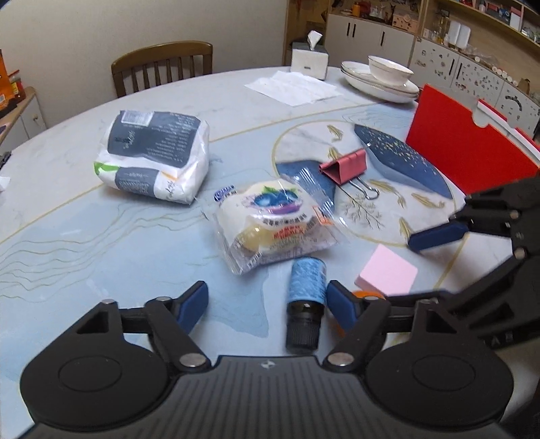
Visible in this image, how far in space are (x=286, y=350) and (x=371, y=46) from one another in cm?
254.6

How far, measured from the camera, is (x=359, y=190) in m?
0.258

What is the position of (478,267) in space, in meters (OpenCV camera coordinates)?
(0.224, 0.045, 0.195)

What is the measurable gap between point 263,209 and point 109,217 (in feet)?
0.513

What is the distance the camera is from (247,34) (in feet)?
3.391

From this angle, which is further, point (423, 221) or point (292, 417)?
point (423, 221)

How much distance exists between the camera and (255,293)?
0.573 feet

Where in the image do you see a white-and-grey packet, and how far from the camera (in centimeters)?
[154, 155], 22.4 centimeters

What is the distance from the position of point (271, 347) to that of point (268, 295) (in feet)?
0.124

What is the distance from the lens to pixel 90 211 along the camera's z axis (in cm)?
21.4

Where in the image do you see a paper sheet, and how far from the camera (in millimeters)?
(294,88), 460 millimeters

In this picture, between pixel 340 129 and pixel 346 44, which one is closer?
pixel 340 129

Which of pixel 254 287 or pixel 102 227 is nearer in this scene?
pixel 254 287

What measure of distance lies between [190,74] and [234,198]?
110.2 cm

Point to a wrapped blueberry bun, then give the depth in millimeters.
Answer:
(273, 220), 165 millimeters

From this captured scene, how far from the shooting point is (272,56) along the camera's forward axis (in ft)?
3.986

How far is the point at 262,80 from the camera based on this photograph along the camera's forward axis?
0.475 metres

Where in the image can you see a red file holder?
[469, 159]

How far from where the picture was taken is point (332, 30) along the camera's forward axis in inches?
77.57

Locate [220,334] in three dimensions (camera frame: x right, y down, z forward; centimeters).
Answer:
(-3.1, 7.1, 15.3)

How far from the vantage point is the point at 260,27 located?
1031 millimetres

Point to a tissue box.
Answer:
(309, 61)

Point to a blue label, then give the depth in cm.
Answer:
[305, 297], 14.8 cm
